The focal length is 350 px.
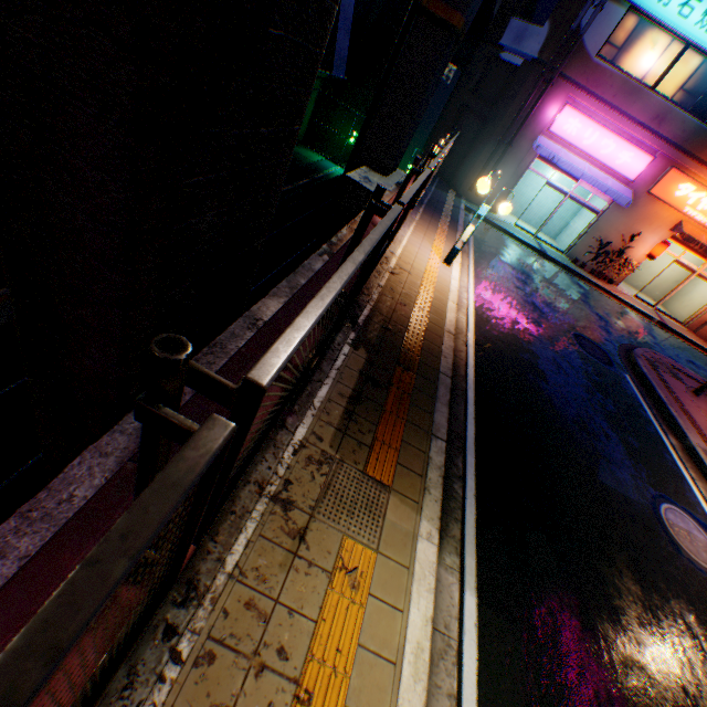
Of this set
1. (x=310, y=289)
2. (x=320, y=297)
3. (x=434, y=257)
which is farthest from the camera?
(x=434, y=257)

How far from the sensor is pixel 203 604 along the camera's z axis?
2.38m

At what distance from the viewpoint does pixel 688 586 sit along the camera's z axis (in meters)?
4.91

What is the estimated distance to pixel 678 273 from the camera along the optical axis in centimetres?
2034

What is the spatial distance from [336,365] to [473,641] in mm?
3141

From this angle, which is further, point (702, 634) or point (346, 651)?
point (702, 634)

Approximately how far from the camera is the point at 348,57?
127 ft

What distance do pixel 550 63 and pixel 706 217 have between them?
32.6 ft

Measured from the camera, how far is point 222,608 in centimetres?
241

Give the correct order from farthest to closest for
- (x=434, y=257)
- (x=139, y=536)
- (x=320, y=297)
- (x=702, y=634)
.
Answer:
1. (x=434, y=257)
2. (x=702, y=634)
3. (x=320, y=297)
4. (x=139, y=536)

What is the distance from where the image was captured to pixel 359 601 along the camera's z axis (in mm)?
2795

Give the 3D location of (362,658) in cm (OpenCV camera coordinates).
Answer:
(7, 220, 254)

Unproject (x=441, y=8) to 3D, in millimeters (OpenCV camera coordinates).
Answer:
(2830, -11124, 11391)

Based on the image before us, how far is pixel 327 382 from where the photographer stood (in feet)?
14.4

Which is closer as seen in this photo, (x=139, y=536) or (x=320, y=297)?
(x=139, y=536)

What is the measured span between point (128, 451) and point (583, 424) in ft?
24.8

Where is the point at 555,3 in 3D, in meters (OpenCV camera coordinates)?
(8.40, -14.57, 14.73)

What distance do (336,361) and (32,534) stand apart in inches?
129

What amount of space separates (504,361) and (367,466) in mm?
4831

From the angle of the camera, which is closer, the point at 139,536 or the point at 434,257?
the point at 139,536

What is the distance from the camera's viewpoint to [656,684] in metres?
3.64

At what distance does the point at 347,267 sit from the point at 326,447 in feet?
8.12

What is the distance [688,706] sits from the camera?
3.62 m
